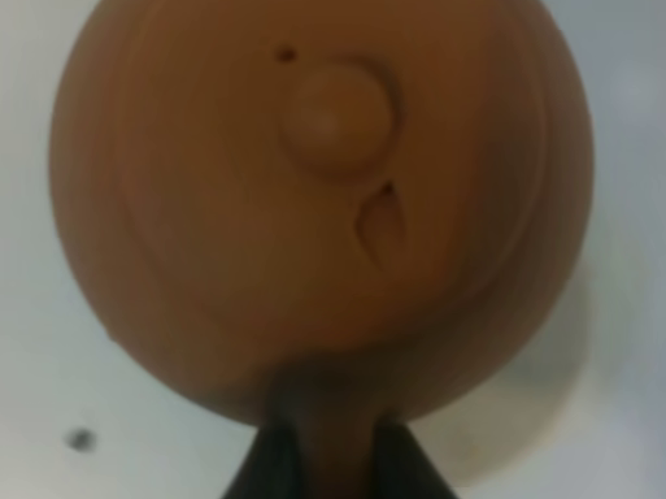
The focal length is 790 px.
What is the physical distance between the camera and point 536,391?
0.244 m

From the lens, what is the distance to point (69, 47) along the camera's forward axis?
0.778 feet

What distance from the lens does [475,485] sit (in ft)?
0.792

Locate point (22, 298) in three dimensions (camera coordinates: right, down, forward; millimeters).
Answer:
(-91, 14, 232)

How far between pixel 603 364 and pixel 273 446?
6.56 inches

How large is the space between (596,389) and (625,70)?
99mm

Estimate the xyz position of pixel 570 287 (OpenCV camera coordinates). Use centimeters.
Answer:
(7.3, 1.2, 24.6)

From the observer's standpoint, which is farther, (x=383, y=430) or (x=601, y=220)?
(x=601, y=220)

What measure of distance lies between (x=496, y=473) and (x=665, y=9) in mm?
153

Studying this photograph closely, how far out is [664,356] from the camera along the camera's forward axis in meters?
0.248

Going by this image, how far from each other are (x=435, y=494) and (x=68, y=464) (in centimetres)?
16.5

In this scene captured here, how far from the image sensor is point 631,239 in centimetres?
24.9

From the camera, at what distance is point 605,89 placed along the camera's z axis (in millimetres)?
251

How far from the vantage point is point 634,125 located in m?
0.251

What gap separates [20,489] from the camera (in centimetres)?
22.8

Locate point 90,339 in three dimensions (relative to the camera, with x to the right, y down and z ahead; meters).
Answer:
(-0.072, 0.027, 0.232)

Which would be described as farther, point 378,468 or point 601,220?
point 601,220

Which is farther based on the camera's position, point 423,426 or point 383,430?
point 423,426

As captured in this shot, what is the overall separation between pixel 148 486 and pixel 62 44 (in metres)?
0.134

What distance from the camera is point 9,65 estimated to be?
235mm
